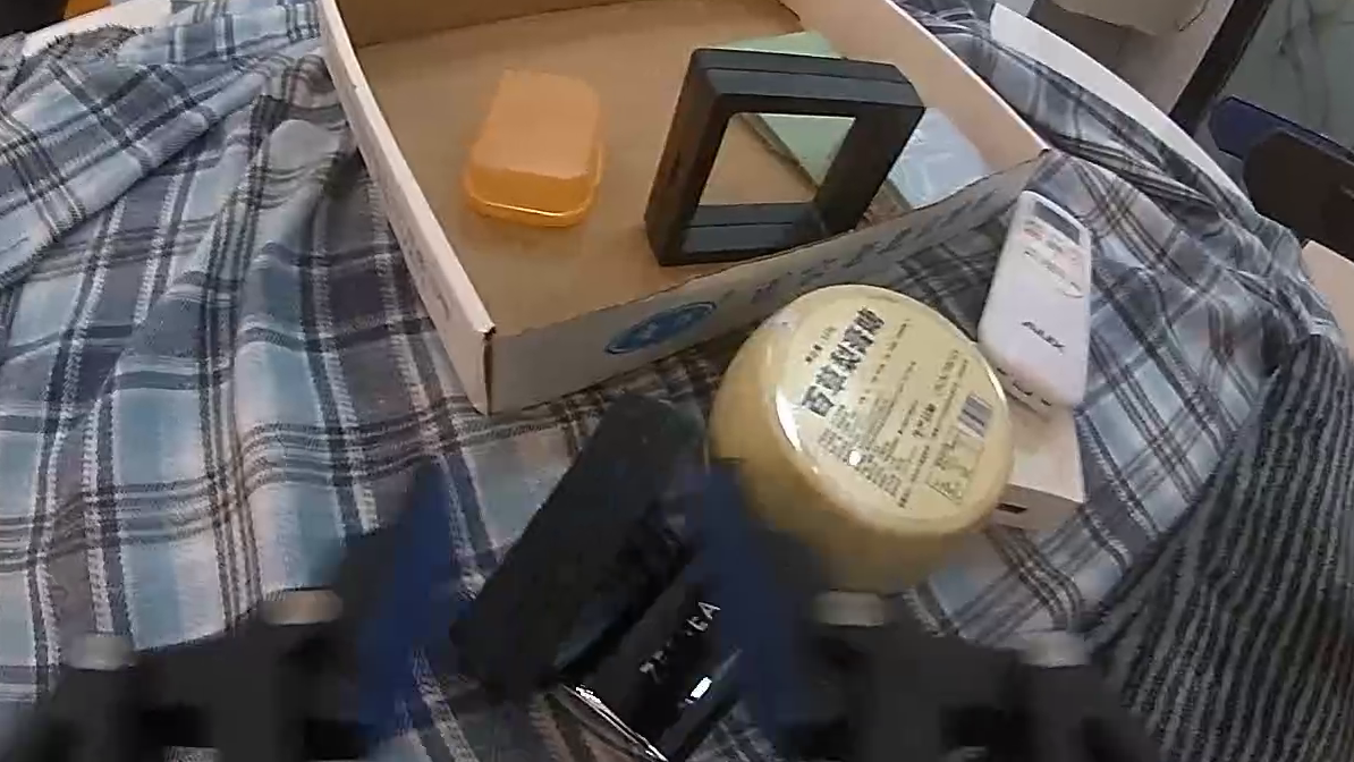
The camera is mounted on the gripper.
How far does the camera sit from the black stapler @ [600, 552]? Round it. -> Around 13 centimeters.
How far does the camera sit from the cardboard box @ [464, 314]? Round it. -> Around 15 centimeters.
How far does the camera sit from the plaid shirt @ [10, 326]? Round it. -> Around 17 centimeters.
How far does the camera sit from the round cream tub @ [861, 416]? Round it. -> Around 13 centimeters.
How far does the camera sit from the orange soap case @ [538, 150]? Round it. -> Around 21 centimeters.
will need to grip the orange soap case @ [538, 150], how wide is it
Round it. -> Close to 4 centimeters.
